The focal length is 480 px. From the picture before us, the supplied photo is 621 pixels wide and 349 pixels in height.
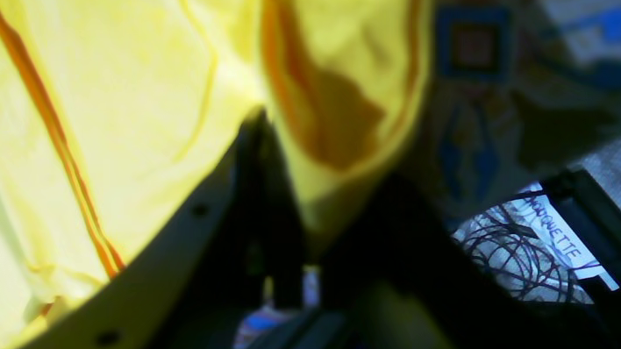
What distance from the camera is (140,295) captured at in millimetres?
64

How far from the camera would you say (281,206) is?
93mm

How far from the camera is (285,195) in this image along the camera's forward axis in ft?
0.304

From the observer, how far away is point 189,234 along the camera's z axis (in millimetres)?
76

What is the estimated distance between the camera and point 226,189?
86 millimetres

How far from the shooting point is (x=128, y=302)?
0.063m

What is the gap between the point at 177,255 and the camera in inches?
2.82

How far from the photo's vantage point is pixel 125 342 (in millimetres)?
56
